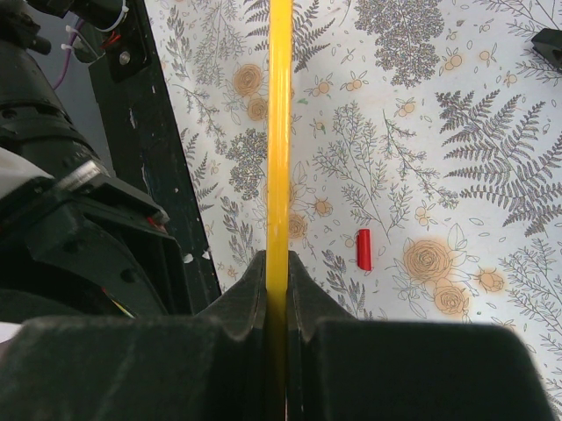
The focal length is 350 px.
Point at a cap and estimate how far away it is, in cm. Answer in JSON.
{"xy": [364, 250], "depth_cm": 34.8}
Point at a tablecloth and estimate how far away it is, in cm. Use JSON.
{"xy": [421, 132], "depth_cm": 33.9}
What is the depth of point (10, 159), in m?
0.145
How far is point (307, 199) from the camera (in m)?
0.382
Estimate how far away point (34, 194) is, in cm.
13.3
